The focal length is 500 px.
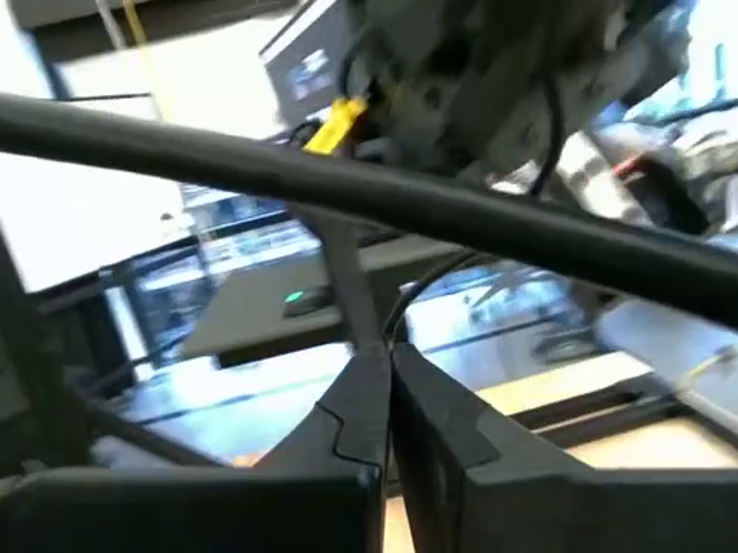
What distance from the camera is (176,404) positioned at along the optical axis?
2886mm

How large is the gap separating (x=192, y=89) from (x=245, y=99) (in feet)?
1.07

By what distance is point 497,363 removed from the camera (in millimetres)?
2548

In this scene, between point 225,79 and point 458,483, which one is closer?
point 458,483

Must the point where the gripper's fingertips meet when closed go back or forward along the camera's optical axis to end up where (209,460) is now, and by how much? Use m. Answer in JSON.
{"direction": "forward", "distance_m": 0.479}

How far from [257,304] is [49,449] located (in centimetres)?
56.4

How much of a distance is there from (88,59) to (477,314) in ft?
9.50

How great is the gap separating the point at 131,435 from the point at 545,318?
267.0 centimetres

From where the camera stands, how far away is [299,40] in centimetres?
107.8

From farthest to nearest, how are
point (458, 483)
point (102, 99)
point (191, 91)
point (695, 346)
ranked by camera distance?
point (191, 91), point (102, 99), point (695, 346), point (458, 483)

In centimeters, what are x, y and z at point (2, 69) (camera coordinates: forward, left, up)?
(259.3, 201.4, 113.6)

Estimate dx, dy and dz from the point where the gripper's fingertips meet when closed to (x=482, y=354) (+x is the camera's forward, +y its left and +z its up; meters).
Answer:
(2.568, -0.592, -0.394)

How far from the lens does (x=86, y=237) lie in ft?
8.50

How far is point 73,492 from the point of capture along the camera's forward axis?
0.03 m

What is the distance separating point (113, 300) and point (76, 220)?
58.6cm

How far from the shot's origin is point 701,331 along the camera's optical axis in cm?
240.5

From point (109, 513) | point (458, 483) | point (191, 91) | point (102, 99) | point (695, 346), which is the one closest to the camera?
point (109, 513)

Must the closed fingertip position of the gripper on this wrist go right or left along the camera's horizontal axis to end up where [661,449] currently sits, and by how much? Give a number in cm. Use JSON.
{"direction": "right", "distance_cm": 34.0}

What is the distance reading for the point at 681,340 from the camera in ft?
7.76

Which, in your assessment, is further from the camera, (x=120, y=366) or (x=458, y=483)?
(x=120, y=366)

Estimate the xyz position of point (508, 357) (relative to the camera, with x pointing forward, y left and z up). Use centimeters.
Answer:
(259.4, -71.1, -41.5)

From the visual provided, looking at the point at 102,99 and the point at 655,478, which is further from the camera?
the point at 102,99

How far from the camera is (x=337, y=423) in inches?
2.71

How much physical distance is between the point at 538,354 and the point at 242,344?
1969mm

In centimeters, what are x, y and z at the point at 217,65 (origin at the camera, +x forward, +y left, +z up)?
(305.5, 95.2, 132.5)

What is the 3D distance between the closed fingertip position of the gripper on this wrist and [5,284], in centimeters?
54.3

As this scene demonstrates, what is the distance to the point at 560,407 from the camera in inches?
27.65
